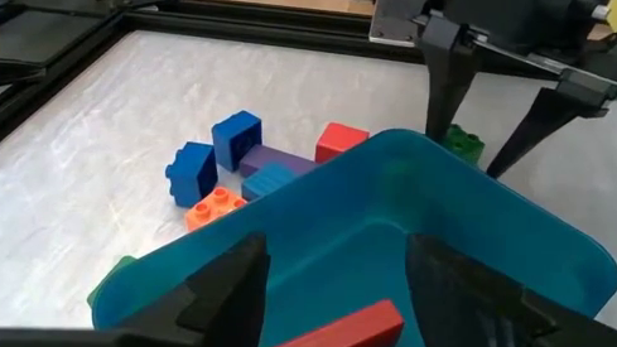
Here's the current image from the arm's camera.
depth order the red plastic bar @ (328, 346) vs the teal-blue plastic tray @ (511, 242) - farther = teal-blue plastic tray
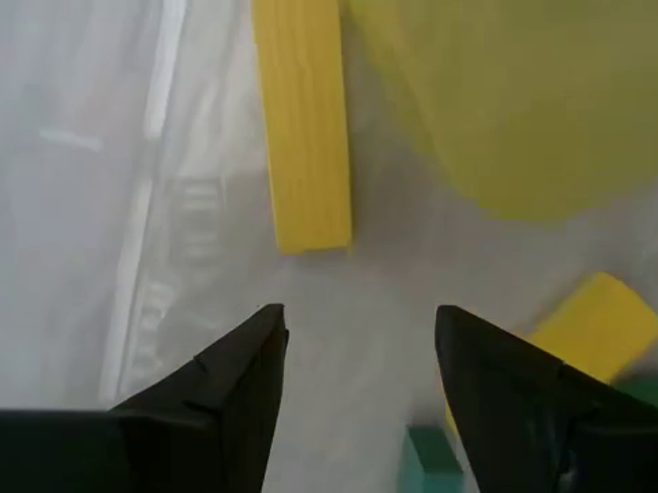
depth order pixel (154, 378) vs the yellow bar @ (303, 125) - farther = pixel (154, 378)
